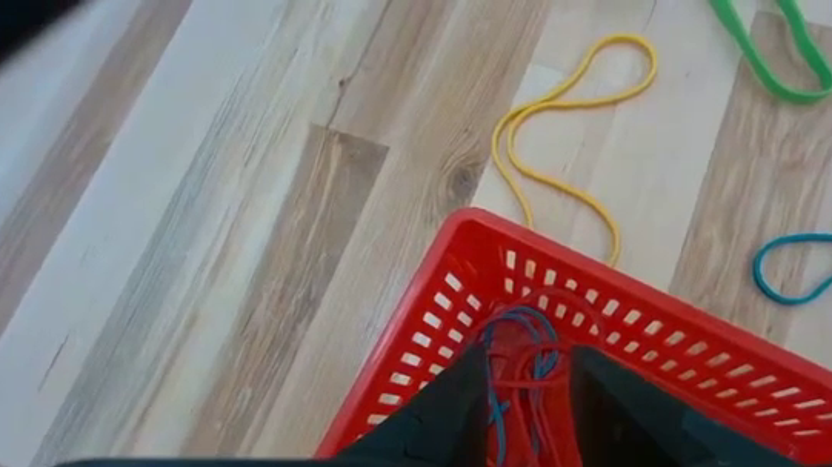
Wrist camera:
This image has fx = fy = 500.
to get to the basket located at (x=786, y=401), which way does the gripper go and how far on each axis Right 0.082 m; down 0.032 m; forward 0.035 m.
